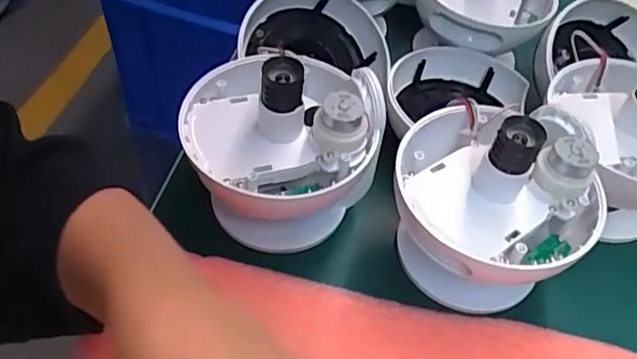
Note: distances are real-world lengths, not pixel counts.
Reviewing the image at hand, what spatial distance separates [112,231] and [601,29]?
1.433 feet

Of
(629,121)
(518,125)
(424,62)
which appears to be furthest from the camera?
(424,62)

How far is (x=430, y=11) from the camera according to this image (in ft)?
1.456

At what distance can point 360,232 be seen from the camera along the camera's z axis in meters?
0.390

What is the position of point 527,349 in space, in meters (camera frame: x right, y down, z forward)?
(0.121, 0.098, 0.324)

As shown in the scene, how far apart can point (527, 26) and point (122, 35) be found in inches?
26.74

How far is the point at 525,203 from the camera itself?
0.315 m

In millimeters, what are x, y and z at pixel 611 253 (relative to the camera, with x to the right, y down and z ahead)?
(213, 54, 405)

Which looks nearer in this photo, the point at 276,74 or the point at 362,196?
the point at 276,74

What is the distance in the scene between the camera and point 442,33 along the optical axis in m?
0.458

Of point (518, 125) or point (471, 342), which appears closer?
point (518, 125)

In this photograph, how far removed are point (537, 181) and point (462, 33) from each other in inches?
7.20

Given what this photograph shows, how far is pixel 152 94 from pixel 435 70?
2.240ft

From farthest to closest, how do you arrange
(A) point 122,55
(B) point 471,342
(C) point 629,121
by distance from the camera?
(A) point 122,55 > (C) point 629,121 > (B) point 471,342

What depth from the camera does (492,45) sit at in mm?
443

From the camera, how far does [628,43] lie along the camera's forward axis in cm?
47.5

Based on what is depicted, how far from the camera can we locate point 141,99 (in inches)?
40.33

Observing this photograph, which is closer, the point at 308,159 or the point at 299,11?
the point at 308,159

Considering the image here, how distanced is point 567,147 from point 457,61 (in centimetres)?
17.2

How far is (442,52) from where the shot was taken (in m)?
0.450

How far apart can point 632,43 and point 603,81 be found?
10.3 cm

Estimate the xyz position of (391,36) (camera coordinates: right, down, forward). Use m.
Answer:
(0.070, -0.137, 0.535)

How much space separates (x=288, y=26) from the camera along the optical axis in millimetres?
448
